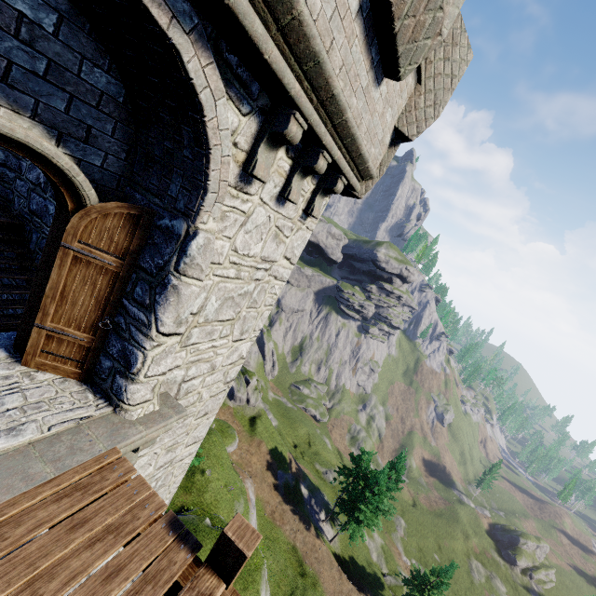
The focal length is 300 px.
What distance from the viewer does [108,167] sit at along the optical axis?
3.57m

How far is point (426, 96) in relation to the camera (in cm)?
550

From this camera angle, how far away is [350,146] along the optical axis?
464 cm

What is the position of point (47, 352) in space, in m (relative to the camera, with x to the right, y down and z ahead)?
(-3.34, 0.73, 3.98)

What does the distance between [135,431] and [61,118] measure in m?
3.69

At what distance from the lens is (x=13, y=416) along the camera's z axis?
3.32 metres

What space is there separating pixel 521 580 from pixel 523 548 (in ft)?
22.4

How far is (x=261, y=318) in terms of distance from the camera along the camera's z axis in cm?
648

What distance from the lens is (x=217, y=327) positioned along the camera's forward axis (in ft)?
16.9

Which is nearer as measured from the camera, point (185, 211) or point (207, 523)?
point (185, 211)

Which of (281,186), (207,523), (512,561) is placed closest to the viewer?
(281,186)

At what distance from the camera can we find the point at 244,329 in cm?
609

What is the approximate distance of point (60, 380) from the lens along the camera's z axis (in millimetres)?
4039

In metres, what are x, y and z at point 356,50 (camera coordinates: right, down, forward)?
(0.67, -2.85, 3.43)

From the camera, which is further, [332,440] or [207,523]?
[332,440]

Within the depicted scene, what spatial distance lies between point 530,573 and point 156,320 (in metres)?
94.3

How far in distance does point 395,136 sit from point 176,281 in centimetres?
504

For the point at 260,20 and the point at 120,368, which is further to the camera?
the point at 120,368

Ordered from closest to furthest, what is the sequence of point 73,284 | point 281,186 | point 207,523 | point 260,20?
1. point 260,20
2. point 73,284
3. point 281,186
4. point 207,523

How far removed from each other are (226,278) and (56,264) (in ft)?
6.85

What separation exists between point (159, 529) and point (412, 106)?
730 centimetres

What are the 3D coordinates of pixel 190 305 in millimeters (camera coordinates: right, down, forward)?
(-1406, 104, 3896)

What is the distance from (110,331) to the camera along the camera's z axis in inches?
159
